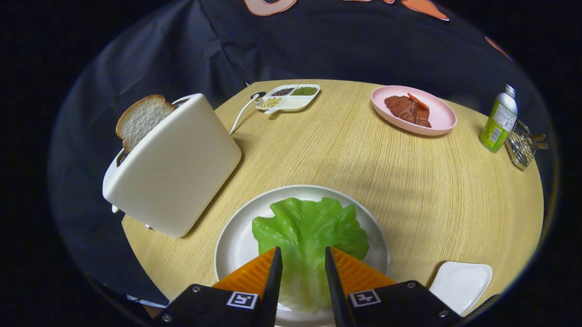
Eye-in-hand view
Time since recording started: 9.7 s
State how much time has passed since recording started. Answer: 9.7 s
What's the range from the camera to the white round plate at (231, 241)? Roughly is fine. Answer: The scene depth at the white round plate at (231, 241) is 8 inches.
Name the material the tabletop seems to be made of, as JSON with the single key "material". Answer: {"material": "wood"}
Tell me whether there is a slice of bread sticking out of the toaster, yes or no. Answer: Yes, there is.
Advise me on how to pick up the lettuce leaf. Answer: Pinch it gently near an edge and lift slowly so it doesn't tear or slip.
